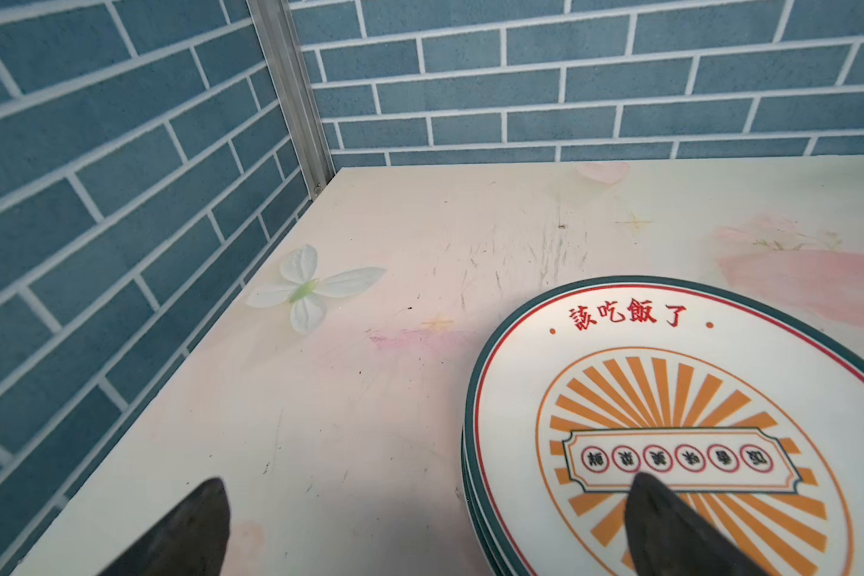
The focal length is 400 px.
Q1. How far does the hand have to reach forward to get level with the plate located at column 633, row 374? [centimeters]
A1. roughly 9.8 centimetres

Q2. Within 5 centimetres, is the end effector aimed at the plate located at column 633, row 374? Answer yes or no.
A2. no

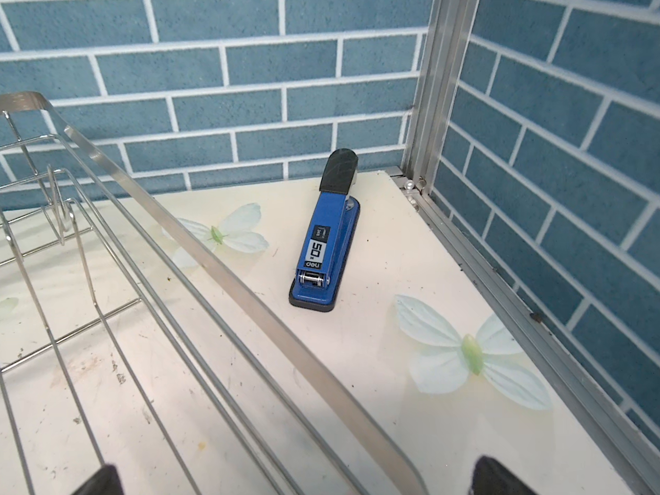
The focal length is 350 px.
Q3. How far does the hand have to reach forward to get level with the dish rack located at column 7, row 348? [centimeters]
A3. roughly 14.5 centimetres

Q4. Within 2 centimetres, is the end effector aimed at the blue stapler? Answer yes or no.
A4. no

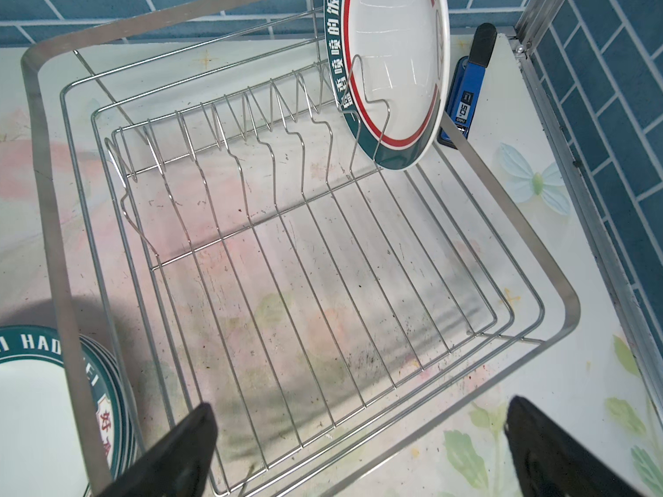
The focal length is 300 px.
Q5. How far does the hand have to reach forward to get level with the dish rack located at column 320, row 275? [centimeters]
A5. roughly 21.1 centimetres

